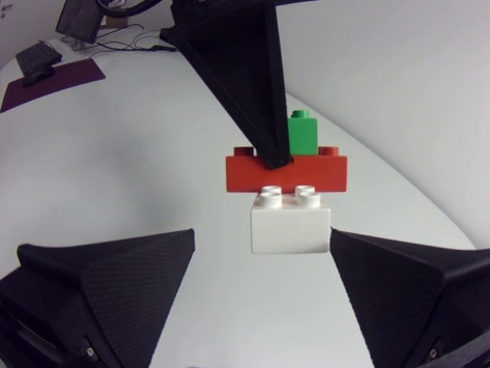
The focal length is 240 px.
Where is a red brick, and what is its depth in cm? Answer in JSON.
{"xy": [285, 171], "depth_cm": 12.0}
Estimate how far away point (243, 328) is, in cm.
21.6
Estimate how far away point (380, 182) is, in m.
0.531
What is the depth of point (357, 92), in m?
0.633
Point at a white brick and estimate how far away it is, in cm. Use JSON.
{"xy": [292, 222], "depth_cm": 9.3}
